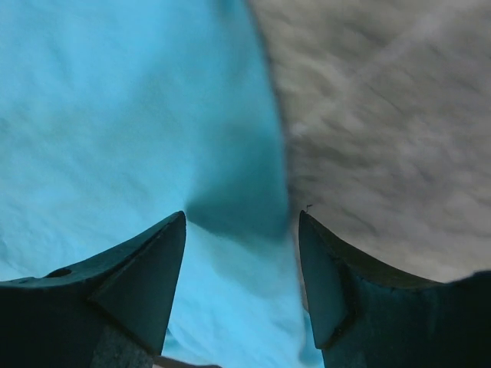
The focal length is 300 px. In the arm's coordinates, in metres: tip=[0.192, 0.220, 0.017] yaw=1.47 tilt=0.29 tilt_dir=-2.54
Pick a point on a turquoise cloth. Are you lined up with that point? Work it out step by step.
Turquoise cloth: pixel (139, 115)
Where the gripper would land: (243, 212)
Error right in the picture ~ -0.048 m
Error up in the picture ~ 0.047 m
Picture right, in the arm's axes = (cos(yaw), sin(yaw)) = (cos(1.47), sin(1.47)) = (0.101, 0.995)
Picture up, in the arm's axes = (-sin(yaw), cos(yaw)) = (-0.995, 0.101)
Move = error right * picture right + error up * picture up = -0.048 * (0.101, 0.995) + 0.047 * (-0.995, 0.101) = (-0.052, -0.043) m
Target = tip + move = (0.192, 0.220) + (-0.052, -0.043) = (0.140, 0.177) m
Length of the move = sqrt((-0.052)**2 + (-0.043)**2) = 0.067 m
Lined up (within 0.02 m)? 0.067 >= 0.02, so no
